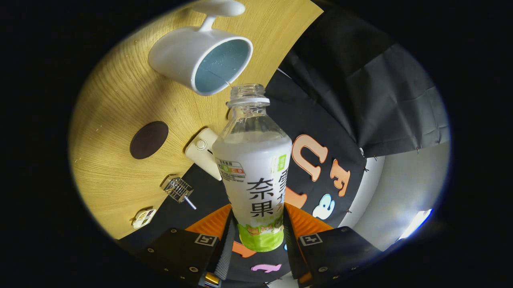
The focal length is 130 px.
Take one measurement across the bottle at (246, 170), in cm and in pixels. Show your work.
True span: about 4.9 cm
Endpoints: (222, 178), (290, 156)
Span in the image = sqrt((290 - 222)^2 + (178 - 156)^2) = 71 px
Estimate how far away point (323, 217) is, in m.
0.78
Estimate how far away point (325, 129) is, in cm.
95.2
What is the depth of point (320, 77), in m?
0.76
